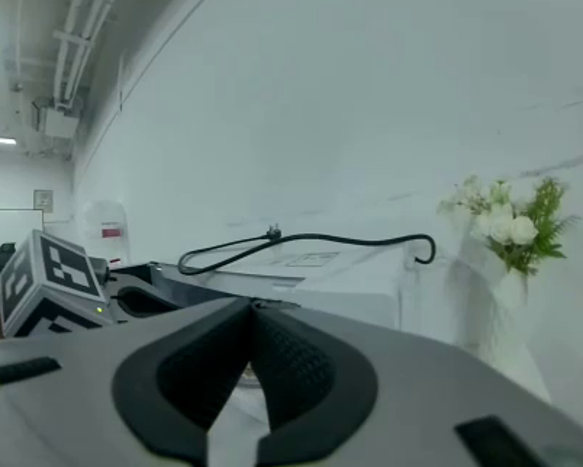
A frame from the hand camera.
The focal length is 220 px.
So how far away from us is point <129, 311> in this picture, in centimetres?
21.2
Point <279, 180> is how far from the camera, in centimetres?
60.5
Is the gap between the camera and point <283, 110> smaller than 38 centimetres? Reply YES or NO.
NO
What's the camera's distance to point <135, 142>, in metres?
1.181
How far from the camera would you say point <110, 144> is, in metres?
1.547
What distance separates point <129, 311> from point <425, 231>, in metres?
0.517
